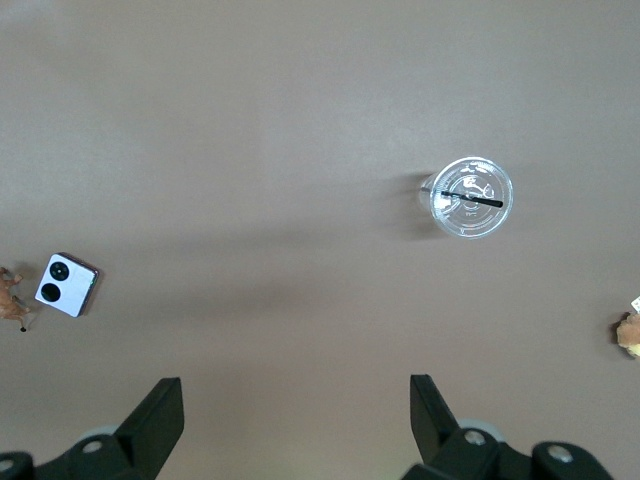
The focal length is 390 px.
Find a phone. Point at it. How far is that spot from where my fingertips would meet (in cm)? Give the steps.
Where the fingertips would meet: pixel (296, 382), depth ≈ 16.4 cm
Phone: pixel (66, 285), depth ≈ 61.1 cm
Forward = object depth − fingertip depth = 61.1 − 16.4 = 44.7 cm
Right of the fingertips ≈ -39.7 cm
Down from the fingertips ≈ 1.0 cm
Straight-line distance = √(forward² + right² + down²) = √(44.7² + (-39.7)² + 1.0²) = 59.8 cm
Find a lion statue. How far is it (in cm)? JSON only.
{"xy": [11, 298], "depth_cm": 61.4}
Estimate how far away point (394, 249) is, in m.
0.608
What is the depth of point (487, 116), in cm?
57.4
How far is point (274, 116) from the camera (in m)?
0.582
